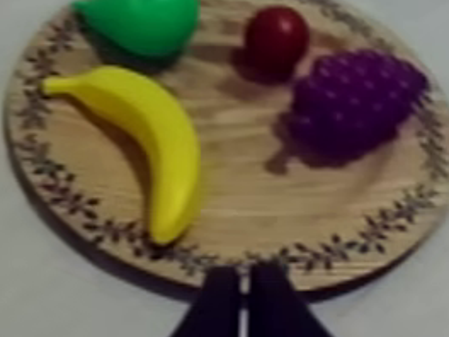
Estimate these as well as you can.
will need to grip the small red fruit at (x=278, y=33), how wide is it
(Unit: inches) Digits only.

1.8

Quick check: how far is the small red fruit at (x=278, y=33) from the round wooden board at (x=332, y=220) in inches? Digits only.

5.8

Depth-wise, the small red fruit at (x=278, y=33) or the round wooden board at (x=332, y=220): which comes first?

round wooden board

